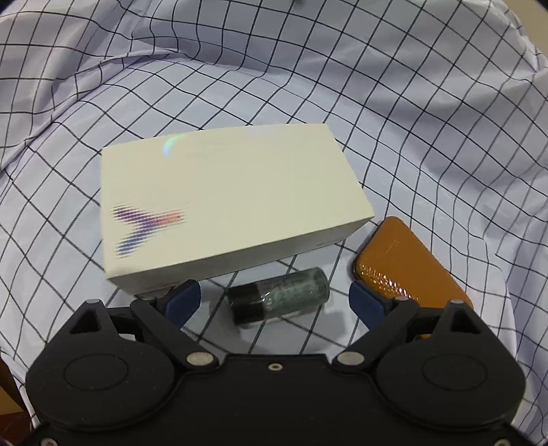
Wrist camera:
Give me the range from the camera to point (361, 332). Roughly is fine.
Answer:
~18 centimeters.
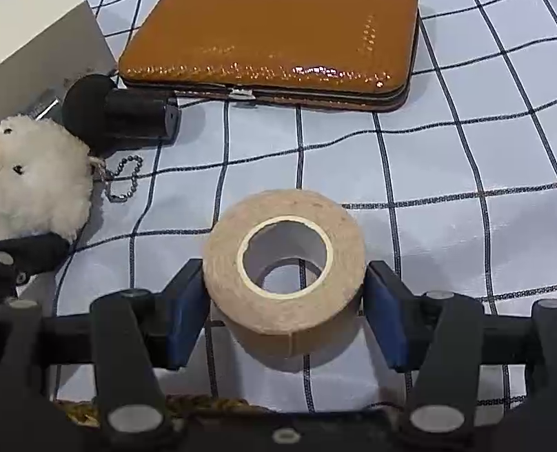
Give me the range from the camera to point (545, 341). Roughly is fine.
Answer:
~8 centimeters.
